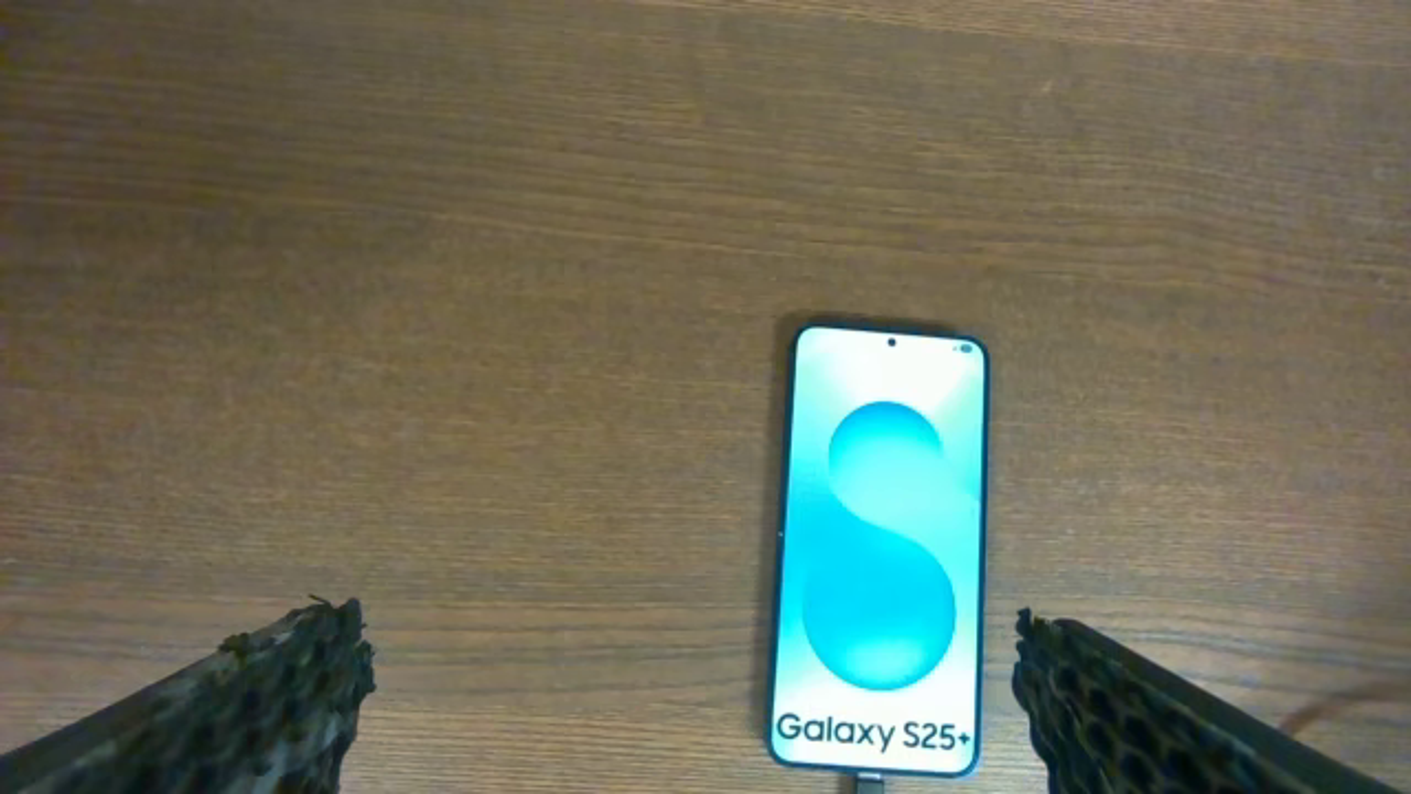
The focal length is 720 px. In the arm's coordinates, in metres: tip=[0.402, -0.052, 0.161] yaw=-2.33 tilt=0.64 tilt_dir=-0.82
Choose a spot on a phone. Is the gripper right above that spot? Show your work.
Phone: pixel (878, 598)
Where the gripper would land: (681, 574)
Offset right in the picture ≈ 0.071 m
Offset up in the picture ≈ -0.007 m
Picture right, in the arm's axes = (cos(yaw), sin(yaw)) = (cos(-2.33), sin(-2.33)) = (-0.688, -0.725)
Picture up, in the arm's axes = (-sin(yaw), cos(yaw)) = (0.725, -0.688)
Move = offset right * picture right + offset up * picture up = 0.071 * (-0.688, -0.725) + (-0.007) * (0.725, -0.688) = (-0.054, -0.047) m
New position = tip + move = (0.402, -0.052) + (-0.054, -0.047) = (0.348, -0.099) m
Length of the move = sqrt((-0.054)^2 + (-0.047)^2) = 0.072 m
Lined up (within 0.02 m)? 0.072 >= 0.02, so no
